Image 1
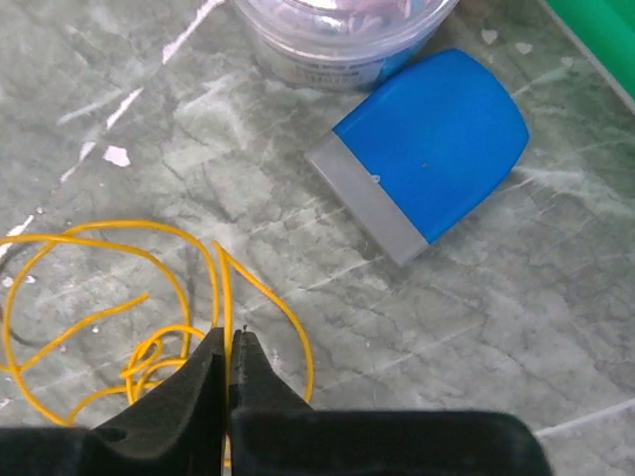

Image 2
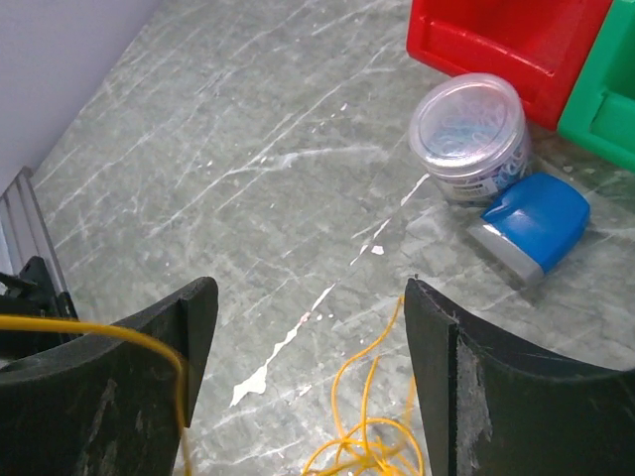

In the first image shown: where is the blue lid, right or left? Right
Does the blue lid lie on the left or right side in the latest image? Right
